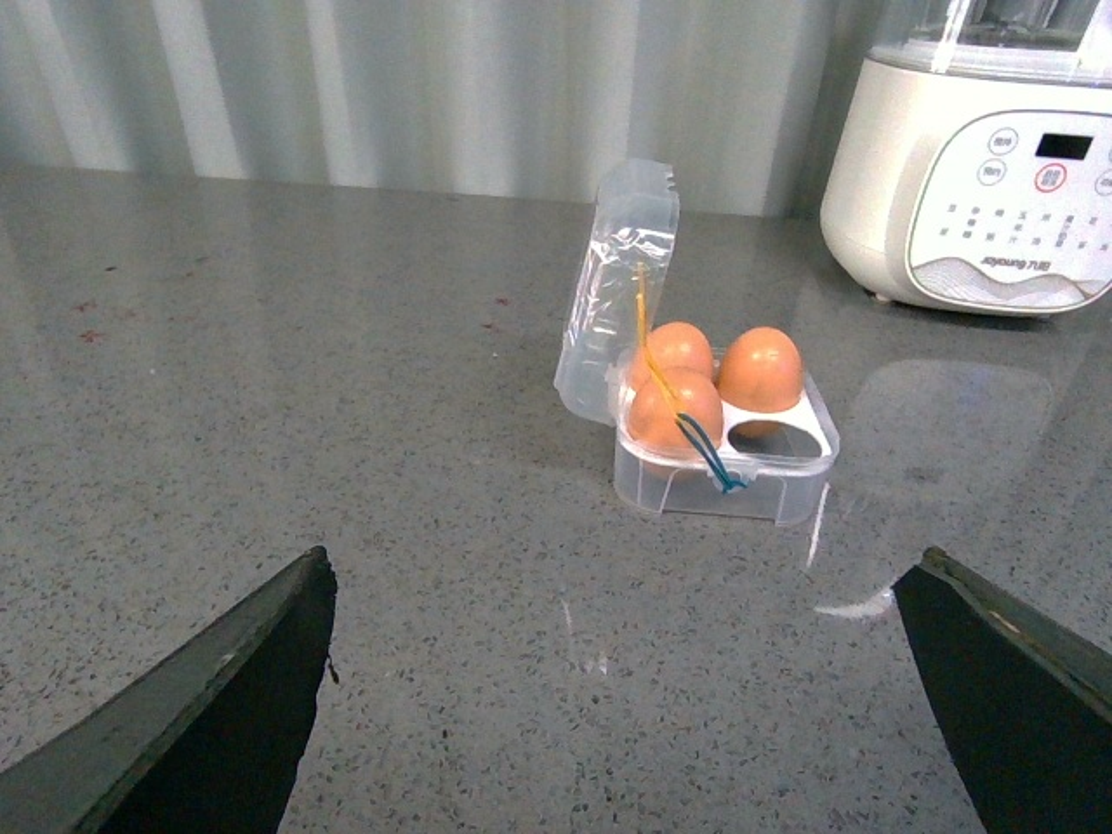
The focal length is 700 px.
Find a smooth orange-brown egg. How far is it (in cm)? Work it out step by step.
Location: (761, 364)
Edge pixels: (761, 327), (761, 412)
Apparent size = 412 − 327 = 85 px
Actual size ≈ 4.3 cm
Distance from the camera = focal length × actual size / apparent size = 700 × 4.3 / 85 = 35.4 cm
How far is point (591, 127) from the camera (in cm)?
72.2
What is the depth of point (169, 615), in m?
0.254
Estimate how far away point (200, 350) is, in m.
0.429
